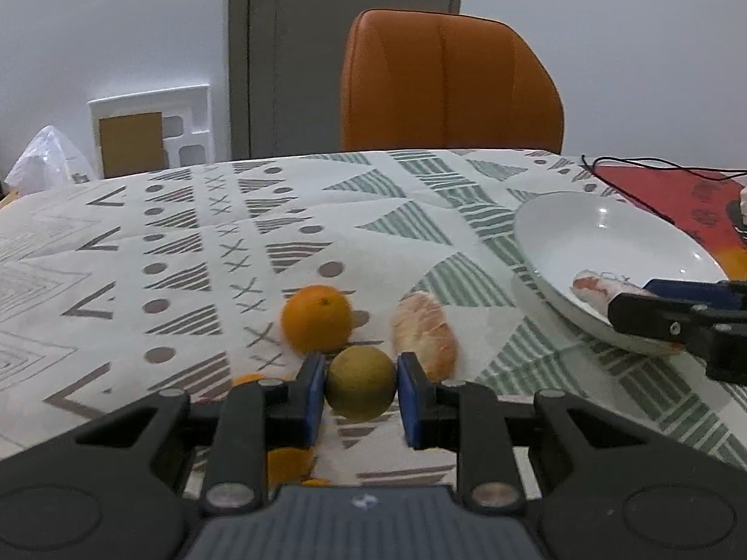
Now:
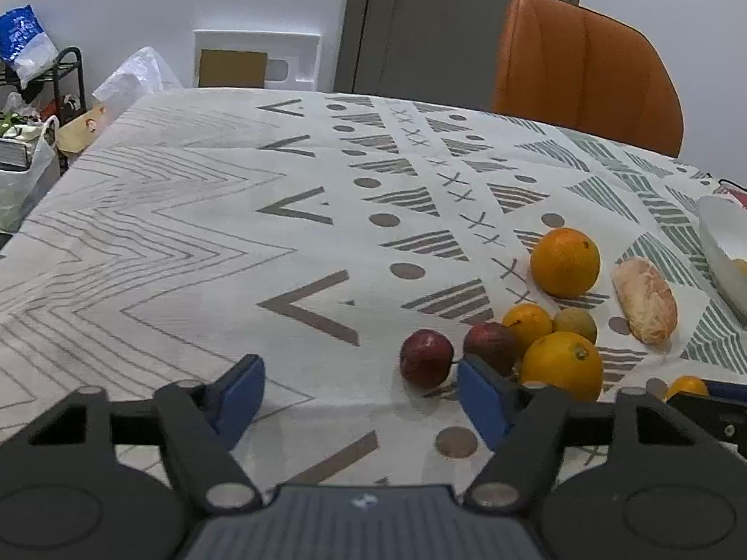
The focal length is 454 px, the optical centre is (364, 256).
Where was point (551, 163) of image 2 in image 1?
[359, 199]
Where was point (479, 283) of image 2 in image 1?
[223, 356]
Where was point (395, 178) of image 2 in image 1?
[182, 258]
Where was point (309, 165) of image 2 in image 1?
[111, 259]
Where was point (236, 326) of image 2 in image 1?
[29, 419]
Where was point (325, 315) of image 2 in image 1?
[87, 404]
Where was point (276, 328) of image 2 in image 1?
[54, 418]
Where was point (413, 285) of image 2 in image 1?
[161, 368]
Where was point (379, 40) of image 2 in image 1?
[266, 78]
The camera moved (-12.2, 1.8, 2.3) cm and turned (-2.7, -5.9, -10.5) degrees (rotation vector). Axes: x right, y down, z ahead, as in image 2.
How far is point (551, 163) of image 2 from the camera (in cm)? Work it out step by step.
In image 1: (359, 199)
Lens distortion: too large to triangulate
Estimated depth ≈ 38.5 cm
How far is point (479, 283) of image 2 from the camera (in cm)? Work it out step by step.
In image 1: (223, 356)
Lens distortion: too large to triangulate
Estimated depth ≈ 23.1 cm
